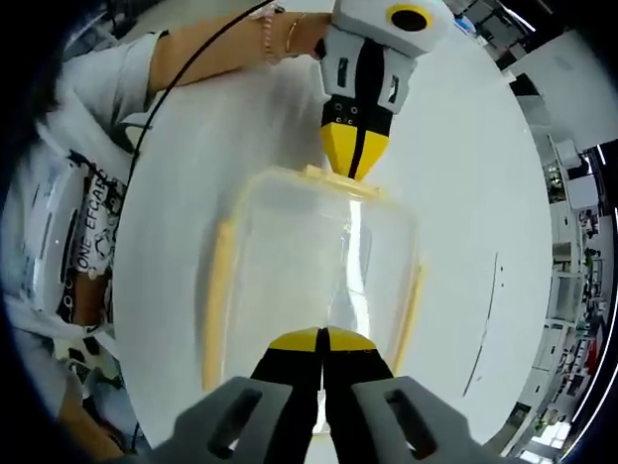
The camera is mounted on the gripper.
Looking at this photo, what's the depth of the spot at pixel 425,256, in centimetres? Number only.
23.0
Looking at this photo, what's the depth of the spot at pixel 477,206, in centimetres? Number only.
26.6
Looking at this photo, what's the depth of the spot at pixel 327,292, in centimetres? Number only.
20.2
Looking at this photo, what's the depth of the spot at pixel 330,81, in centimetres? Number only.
11.7
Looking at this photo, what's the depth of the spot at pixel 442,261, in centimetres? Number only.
23.6
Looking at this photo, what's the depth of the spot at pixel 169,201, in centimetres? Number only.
18.1
